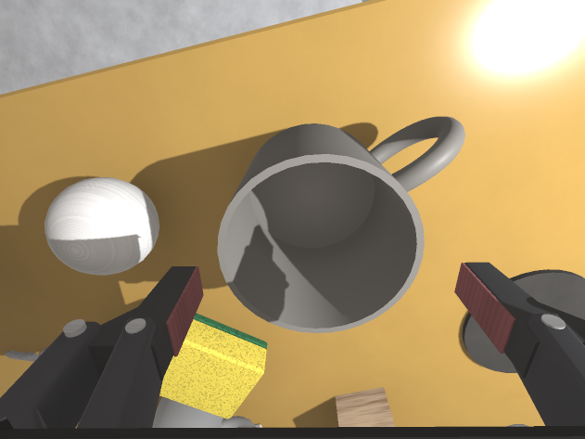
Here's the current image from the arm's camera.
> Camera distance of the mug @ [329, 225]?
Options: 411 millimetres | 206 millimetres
206 millimetres
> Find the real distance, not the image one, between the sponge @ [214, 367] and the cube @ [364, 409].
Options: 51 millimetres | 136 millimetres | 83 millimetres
136 millimetres
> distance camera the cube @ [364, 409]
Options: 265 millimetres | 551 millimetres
265 millimetres
